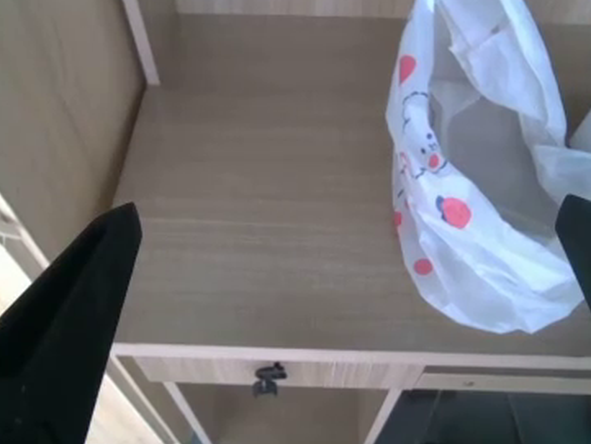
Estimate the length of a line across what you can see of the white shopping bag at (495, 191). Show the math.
Actual span ≈ 27.2 cm
Opposite edges: (406, 25), (563, 317)
Apparent span = √((563 − 406)² + (317 − 25)²) = 332 px
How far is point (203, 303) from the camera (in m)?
0.490
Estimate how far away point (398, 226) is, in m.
0.523
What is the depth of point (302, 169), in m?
0.580
